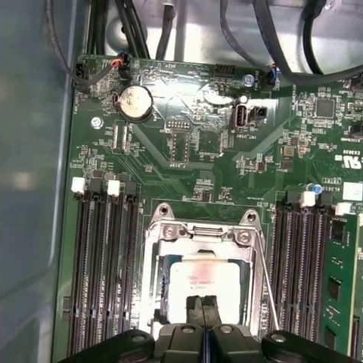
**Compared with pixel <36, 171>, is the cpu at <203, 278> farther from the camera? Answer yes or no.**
Yes

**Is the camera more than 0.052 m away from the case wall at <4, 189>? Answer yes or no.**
Yes

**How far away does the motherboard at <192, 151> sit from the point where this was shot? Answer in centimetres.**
Roughly 19.2 cm from the viewpoint.

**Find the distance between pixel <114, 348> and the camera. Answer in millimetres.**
I'd estimate 94 mm.

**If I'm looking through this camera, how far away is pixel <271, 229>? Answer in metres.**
I'd estimate 0.191 m.

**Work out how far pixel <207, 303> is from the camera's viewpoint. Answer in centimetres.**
Looks like 14.8 cm.

